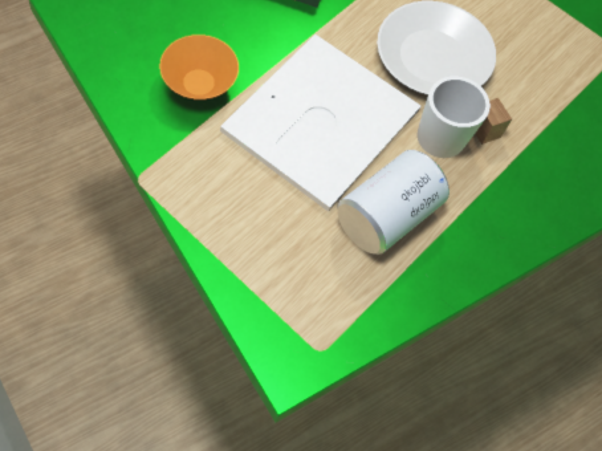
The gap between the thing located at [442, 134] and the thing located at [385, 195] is 4.2 centimeters.
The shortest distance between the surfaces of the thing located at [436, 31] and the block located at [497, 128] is 2.9 centimeters.
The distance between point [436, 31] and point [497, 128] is 17.6 centimeters.
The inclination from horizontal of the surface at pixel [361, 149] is 0 degrees.
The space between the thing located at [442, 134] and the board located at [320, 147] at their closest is 1.2 centimeters.
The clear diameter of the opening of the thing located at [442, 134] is 6.1 centimeters.
